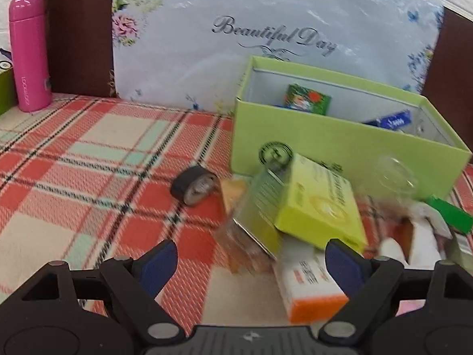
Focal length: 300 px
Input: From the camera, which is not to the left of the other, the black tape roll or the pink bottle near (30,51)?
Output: the black tape roll
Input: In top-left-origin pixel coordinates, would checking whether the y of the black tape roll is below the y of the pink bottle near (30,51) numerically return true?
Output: no
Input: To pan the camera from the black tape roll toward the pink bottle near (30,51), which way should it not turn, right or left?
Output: right
